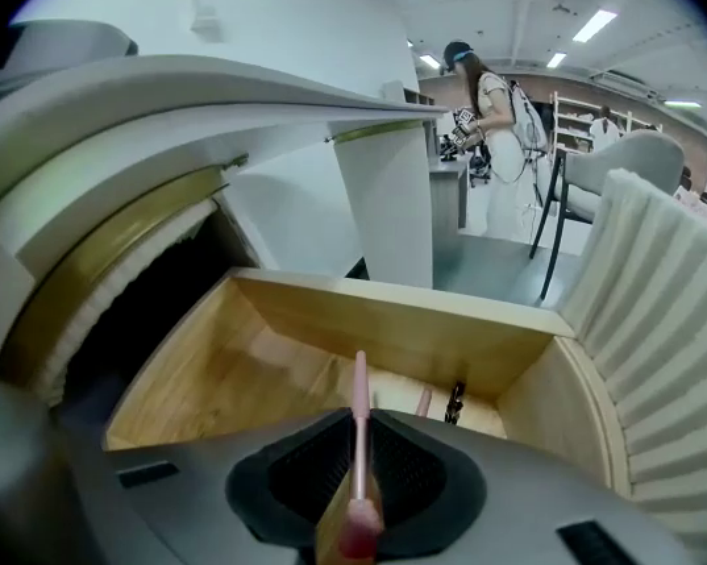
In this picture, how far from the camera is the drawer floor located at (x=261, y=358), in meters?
Roughly 0.211 meters.

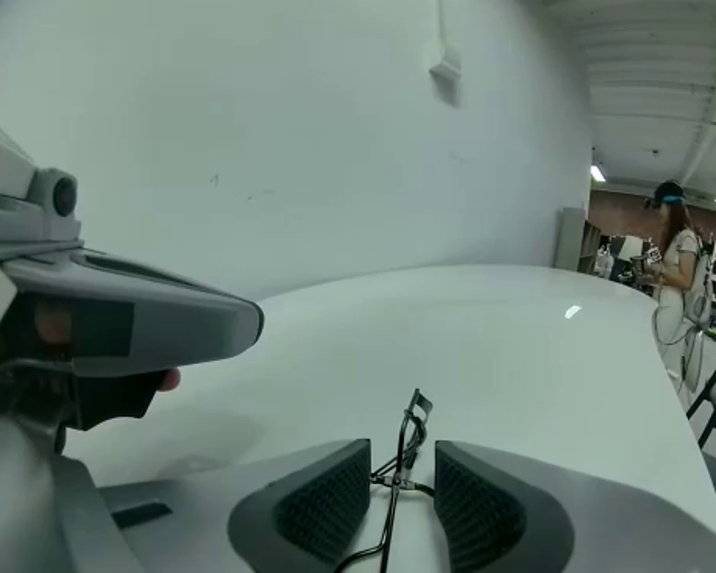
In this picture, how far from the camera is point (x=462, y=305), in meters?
Roughly 0.329 meters.

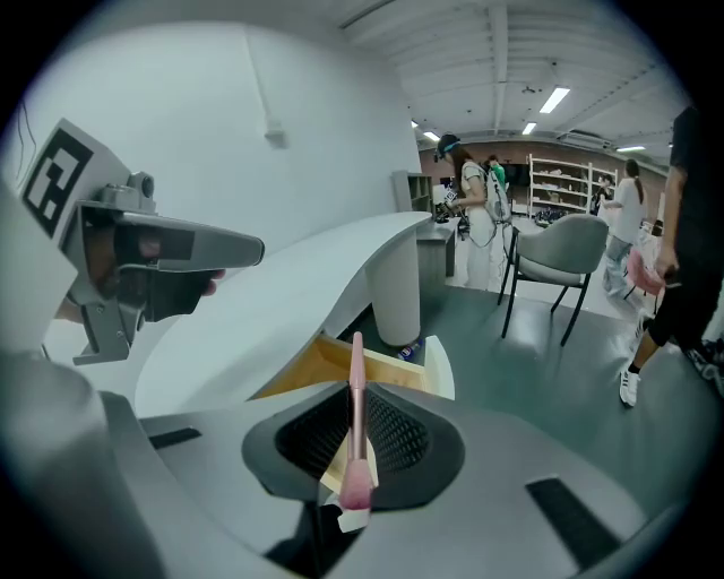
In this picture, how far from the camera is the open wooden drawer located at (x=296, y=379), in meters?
Roughly 0.365 meters.

